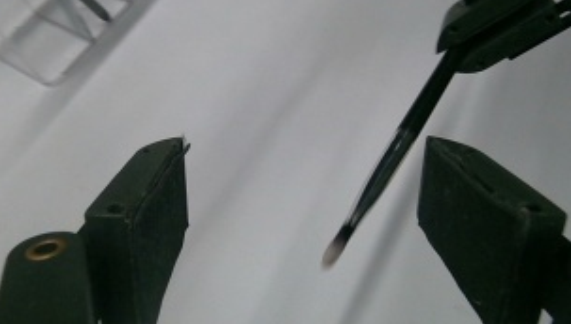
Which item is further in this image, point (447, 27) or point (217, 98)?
point (217, 98)

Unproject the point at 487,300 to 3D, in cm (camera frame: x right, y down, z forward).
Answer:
(3.8, 2.6, 8.0)

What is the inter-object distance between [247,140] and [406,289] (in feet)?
0.392

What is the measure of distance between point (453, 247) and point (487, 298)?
0.013m

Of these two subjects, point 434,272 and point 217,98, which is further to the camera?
point 217,98

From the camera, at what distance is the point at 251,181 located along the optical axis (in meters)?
0.237

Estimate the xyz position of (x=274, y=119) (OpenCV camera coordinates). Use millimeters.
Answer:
(-7, -27, 253)

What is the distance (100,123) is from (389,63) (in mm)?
190

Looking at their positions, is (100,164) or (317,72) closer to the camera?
(100,164)

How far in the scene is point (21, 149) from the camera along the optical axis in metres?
0.241

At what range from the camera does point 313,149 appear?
246 millimetres

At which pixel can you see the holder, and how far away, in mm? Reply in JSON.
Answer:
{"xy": [65, 10], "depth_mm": 235}

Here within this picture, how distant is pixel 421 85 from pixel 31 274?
24.9 cm

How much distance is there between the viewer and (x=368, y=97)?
26.1 cm

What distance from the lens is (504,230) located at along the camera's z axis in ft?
0.244

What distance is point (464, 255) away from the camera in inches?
3.42

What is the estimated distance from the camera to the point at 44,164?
0.237 metres

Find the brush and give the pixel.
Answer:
[389, 166]

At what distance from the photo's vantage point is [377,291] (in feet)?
0.710
